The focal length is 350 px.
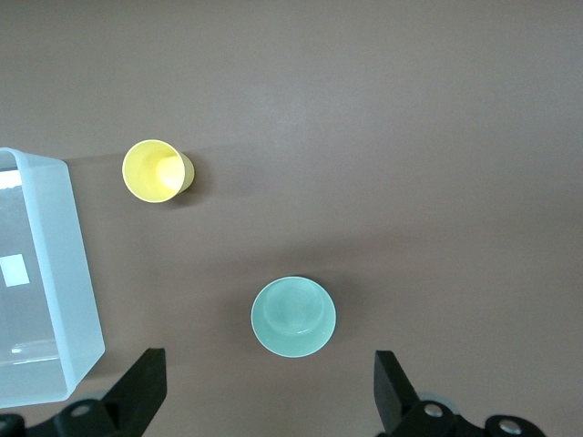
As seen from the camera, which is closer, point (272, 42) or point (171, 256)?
point (272, 42)

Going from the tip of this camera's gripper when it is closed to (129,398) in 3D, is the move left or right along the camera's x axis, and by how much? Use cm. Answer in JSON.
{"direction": "left", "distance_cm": 4.5}

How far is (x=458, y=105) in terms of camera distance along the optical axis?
49.8 cm

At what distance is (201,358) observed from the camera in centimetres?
56.1

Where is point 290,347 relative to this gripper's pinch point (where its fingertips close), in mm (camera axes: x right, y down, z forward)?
(4, 124, 361)

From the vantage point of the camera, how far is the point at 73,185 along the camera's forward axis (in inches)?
20.32

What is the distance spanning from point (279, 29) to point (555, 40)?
38.0 centimetres

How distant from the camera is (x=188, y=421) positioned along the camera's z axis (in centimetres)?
57.9

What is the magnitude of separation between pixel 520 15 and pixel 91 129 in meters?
0.618

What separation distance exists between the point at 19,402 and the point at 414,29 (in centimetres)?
74.0

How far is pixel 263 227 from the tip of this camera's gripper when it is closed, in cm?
36.9

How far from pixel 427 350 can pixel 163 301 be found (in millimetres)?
422

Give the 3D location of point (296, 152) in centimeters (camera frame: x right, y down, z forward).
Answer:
(0.3, -10.1, 50.8)

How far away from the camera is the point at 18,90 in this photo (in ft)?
1.618

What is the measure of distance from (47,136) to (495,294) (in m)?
0.708

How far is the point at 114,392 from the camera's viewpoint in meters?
0.115

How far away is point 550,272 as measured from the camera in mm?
538

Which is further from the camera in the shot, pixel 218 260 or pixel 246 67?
pixel 218 260

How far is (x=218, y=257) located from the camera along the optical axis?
53.4 cm

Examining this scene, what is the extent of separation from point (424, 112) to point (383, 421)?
45.9 cm

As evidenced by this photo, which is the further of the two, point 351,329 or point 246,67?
point 351,329

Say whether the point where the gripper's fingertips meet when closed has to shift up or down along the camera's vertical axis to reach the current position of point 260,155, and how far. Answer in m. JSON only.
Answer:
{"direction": "up", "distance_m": 0.159}

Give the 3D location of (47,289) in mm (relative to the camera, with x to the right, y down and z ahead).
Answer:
(-307, 84, 435)

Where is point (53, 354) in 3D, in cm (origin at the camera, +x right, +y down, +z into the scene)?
(-38.0, 20.9, 55.2)

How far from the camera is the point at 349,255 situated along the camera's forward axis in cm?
53.4
